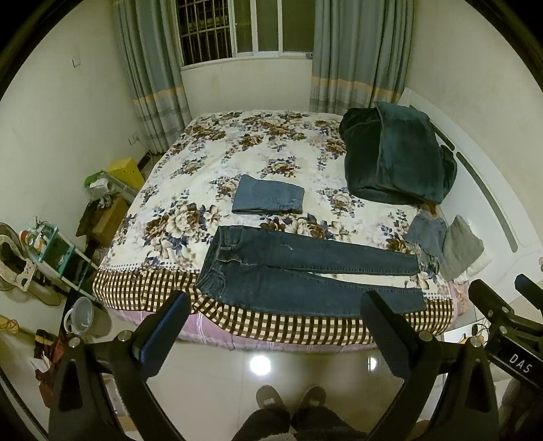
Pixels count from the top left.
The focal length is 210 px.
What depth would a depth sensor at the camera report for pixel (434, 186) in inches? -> 31.6 in
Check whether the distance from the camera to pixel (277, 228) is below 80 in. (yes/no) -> Yes
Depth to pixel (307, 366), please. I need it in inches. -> 35.8 in
